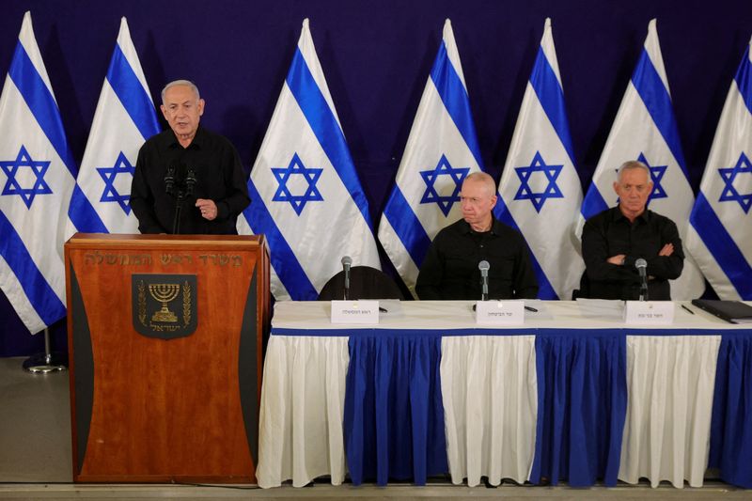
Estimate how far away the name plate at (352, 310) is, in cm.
336.3
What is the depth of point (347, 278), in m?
3.414
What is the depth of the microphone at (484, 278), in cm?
342.0
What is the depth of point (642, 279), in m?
3.470
